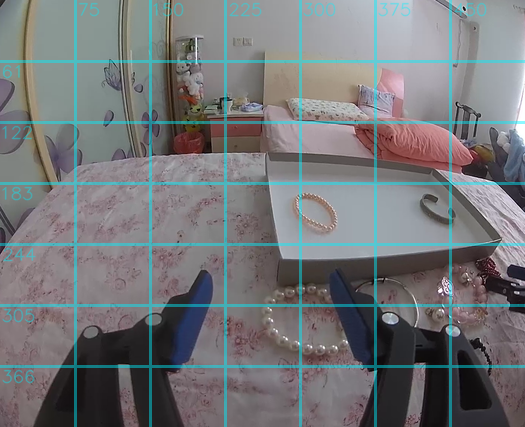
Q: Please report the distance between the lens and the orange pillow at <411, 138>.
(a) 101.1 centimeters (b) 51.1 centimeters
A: a
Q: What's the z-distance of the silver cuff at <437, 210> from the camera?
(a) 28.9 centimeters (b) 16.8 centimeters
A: a
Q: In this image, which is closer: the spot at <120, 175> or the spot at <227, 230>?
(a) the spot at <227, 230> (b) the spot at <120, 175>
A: a
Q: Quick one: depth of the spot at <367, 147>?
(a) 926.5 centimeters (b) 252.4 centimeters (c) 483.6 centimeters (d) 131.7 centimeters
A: d
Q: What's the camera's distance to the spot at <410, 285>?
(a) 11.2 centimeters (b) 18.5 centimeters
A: b
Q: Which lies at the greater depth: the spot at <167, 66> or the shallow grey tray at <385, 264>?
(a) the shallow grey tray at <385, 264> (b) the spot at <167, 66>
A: b
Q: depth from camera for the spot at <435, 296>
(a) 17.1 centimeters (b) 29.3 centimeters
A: a
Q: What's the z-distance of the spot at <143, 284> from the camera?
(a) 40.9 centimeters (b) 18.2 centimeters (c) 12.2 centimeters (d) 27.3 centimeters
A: b
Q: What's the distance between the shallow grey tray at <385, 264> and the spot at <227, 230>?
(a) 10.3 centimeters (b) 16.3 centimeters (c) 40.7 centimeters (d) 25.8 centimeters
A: b
